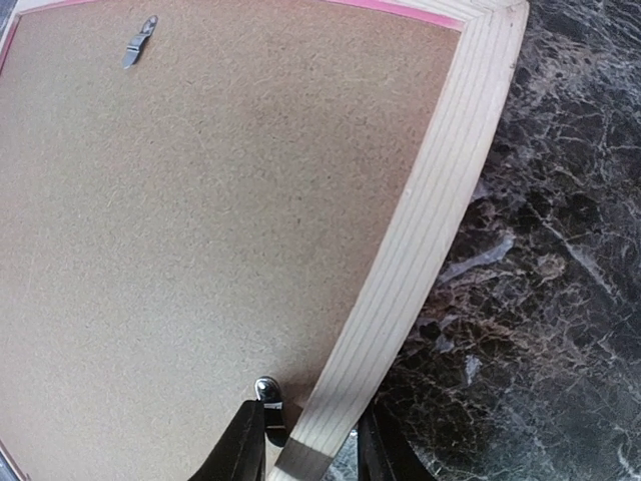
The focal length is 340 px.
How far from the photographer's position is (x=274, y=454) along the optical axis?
0.325 feet

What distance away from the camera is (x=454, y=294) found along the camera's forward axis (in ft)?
0.29

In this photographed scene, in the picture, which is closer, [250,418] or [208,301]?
[250,418]

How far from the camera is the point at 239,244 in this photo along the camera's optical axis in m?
0.10

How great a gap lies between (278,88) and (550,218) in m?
0.09

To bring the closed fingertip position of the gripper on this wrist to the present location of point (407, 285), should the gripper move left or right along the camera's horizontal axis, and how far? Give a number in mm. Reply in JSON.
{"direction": "right", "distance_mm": 23}

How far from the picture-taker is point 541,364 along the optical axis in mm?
80

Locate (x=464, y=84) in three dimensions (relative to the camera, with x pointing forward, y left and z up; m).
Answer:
(0.077, -0.040, 0.041)

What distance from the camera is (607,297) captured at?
72 millimetres

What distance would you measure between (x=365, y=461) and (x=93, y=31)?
220 millimetres

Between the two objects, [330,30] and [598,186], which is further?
[330,30]

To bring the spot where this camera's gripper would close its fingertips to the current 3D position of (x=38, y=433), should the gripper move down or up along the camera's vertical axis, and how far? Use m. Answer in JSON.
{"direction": "down", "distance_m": 0.072}

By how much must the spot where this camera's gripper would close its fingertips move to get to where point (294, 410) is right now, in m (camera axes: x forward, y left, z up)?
(0.004, 0.006, -0.001)

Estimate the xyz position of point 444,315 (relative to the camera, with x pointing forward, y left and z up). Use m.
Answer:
(0.090, -0.037, -0.021)

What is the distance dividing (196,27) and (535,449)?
0.622 ft

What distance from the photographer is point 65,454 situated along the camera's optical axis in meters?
0.14

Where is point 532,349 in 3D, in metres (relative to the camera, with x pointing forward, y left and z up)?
(0.081, -0.063, -0.031)

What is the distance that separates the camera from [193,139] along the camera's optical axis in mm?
108

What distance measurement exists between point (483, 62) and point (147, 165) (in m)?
0.11

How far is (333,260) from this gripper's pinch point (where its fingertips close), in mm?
47

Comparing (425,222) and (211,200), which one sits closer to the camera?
(425,222)

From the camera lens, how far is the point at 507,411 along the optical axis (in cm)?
8.3

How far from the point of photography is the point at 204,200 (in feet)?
0.35

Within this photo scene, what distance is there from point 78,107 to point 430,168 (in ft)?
0.51

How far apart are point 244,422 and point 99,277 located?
88 millimetres
